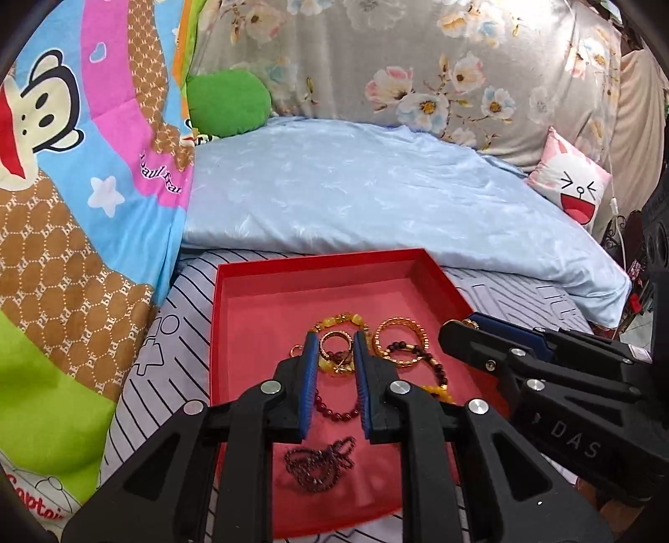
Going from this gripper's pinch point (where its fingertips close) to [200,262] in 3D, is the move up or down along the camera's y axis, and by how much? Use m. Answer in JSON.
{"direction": "up", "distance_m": 0.047}

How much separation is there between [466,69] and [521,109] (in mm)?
310

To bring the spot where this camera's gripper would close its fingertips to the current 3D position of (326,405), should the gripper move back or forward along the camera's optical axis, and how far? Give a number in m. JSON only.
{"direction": "forward", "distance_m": 0.064}

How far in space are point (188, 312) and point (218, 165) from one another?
1.195 feet

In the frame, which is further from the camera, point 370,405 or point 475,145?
point 475,145

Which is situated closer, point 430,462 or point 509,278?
point 430,462

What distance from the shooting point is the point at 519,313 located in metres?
0.297

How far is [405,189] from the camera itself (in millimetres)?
481

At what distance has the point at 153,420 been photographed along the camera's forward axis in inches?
5.98

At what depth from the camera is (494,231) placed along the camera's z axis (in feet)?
1.333

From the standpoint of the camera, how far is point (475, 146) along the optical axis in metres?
0.933

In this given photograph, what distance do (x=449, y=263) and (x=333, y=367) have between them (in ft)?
0.758

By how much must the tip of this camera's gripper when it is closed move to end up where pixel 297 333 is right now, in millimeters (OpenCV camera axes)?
(-37, 27, 117)

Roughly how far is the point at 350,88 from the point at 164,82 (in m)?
0.693

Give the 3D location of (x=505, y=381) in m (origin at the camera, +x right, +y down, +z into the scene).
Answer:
(0.064, 0.041, 0.074)

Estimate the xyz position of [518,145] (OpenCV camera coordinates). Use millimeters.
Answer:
(832, -569, 842)

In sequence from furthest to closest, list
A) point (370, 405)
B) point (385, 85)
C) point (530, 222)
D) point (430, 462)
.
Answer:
point (385, 85)
point (530, 222)
point (370, 405)
point (430, 462)

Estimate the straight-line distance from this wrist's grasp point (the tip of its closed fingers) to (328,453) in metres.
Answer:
0.100

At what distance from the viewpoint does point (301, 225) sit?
330mm

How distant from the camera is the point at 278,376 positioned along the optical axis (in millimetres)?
88

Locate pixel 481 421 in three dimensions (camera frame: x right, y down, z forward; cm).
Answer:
(4.2, 4.3, 5.6)

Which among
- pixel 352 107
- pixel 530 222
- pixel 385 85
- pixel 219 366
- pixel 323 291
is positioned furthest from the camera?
pixel 352 107

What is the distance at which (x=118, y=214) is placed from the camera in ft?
0.799

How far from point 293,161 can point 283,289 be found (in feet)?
1.184

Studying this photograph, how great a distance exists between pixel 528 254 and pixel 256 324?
456mm

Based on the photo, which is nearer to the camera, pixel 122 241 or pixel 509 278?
pixel 122 241

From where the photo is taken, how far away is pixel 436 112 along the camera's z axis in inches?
33.33
